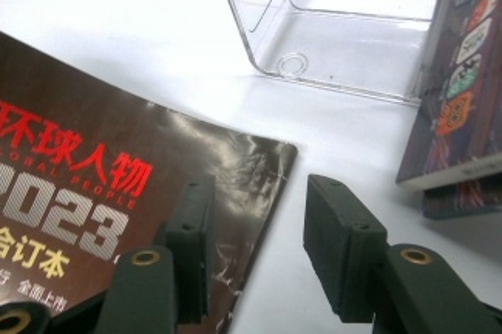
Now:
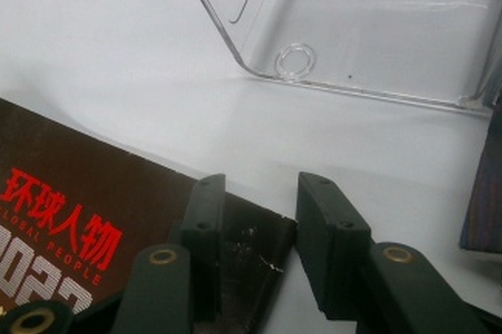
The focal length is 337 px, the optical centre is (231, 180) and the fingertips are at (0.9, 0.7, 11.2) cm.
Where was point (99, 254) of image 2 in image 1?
[131, 184]
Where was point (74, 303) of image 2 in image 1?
[109, 226]
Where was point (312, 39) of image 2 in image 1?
[306, 50]
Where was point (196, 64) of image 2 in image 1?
[217, 63]
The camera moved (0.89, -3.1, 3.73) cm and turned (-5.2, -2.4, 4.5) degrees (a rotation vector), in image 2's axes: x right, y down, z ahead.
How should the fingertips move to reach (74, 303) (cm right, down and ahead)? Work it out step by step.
Match in image 1: (109, 226)
Lens distortion: small
Corrected for the turn = (109, 226) rotated by (5.2, 2.4, -4.5) degrees = (128, 203)
Parallax in y = 203 - 303 = -100 px
Pixels from centre = 203 - 180 = 23 px
Depth = (focal length * move down - pixels from centre * move ahead) / parallax = (337 * (-3.1) - 23 * 3.73) / (-100) = (-1044.7 - 85.79) / (-100) = -1130.49 / (-100) = 11.3 cm
Right of the camera = (x - centre x) * depth / focal length = (74 - 231) * 11.3 / 337 = -5.3 cm
Down from the camera = (y - centre y) * depth / focal length = (303 - 180) * 11.3 / 337 = 4.1 cm
Offset = (right, down, depth) - fingertips = (-5.3, 4.1, 11.3) - (0.9, 0.7, 11.2) = (-6.2, 3.4, 0.1) cm
Is that point where the fingertips would close? no
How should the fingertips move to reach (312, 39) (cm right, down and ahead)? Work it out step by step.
Match in image 1: (306, 50)
Lens distortion: small
Corrected for the turn = (306, 50) rotated by (5.2, 2.4, -4.5) degrees = (312, 6)
Parallax in y = 6 - 39 = -33 px
Pixels from centre = 6 - 180 = -174 px
Depth = (focal length * move down - pixels from centre * move ahead) / parallax = (337 * (-3.1) - (-174) * 3.73) / (-33) = (-1044.7 - (-649.02)) / (-33) = -395.68 / (-33) = 12.0 cm
Right of the camera = (x - centre x) * depth / focal length = (312 - 231) * 12.0 / 337 = 2.9 cm
Down from the camera = (y - centre y) * depth / focal length = (39 - 180) * 12.0 / 337 = -5.0 cm
Offset = (right, down, depth) - fingertips = (2.9, -5.0, 12.0) - (0.9, 0.7, 11.2) = (2.0, -5.7, 0.8) cm
Is that point where the fingertips would close? no
